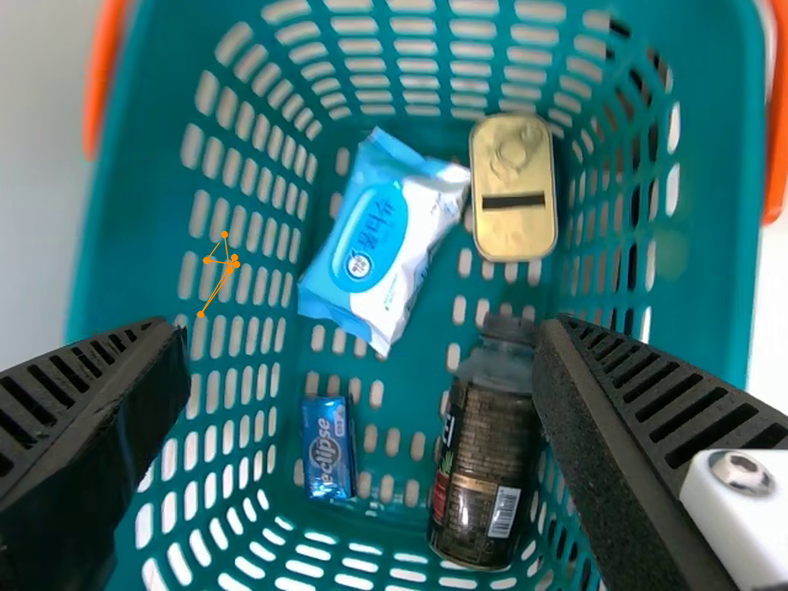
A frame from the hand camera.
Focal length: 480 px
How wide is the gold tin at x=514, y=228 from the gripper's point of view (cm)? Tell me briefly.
Looks like 5.6 centimetres.
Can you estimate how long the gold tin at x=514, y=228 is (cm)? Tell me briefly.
Around 10.3 centimetres long.
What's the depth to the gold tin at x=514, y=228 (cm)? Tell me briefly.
32.6 centimetres, roughly.
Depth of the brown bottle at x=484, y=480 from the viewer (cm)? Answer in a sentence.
It's about 30.1 centimetres away.
